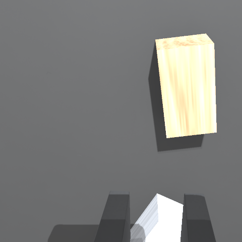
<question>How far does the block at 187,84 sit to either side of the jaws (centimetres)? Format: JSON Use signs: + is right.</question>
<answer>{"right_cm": 1.6}</answer>
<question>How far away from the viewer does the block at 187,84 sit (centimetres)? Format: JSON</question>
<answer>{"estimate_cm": 18.8}</answer>
